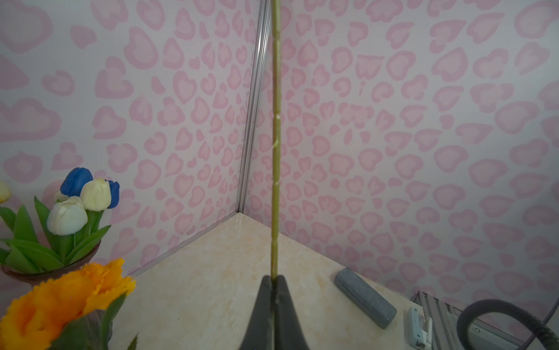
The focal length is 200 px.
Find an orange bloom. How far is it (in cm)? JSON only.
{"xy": [63, 299], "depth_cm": 10.4}
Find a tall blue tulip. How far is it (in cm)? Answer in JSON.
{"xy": [80, 176], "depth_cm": 29.6}
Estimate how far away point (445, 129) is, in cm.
54.1
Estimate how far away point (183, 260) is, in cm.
58.7
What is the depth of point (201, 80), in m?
0.563
